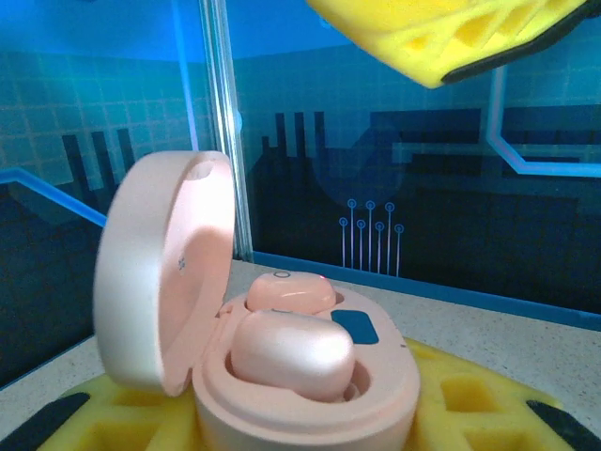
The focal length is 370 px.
* **the pink charging case at (304, 424) depth:** 4.8 cm
* **the pink charging case at (304, 424) distance from pixel (399, 144):** 61.0 cm
* **camera proximity pixel (223, 316) vs pixel (593, 320):** pixel (223, 316)
